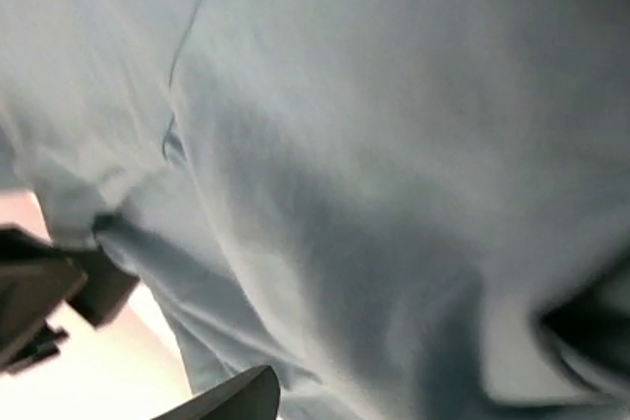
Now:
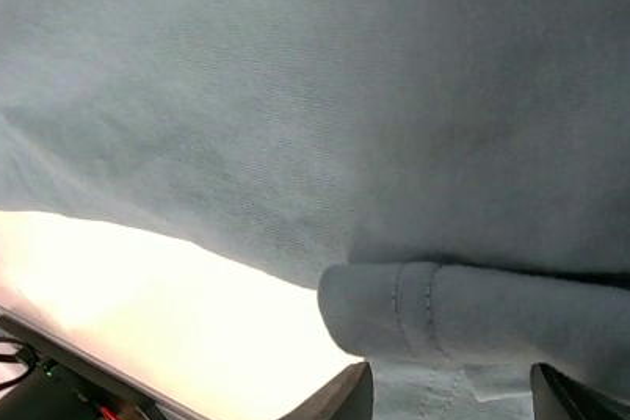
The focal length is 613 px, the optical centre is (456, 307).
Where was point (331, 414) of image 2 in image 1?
on the gripper
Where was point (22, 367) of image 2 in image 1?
out of view
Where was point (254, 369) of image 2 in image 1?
out of view
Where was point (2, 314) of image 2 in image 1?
out of view
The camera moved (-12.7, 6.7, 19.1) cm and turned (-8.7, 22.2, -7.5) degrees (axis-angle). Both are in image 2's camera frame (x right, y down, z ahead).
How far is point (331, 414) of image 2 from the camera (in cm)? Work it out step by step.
Same point in image 1: it moves with the camera, so can't triangulate
Estimated depth ≈ 10.9 cm
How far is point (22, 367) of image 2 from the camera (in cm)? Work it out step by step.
Same point in image 1: out of view, so can't triangulate
Estimated depth ≈ 51.1 cm
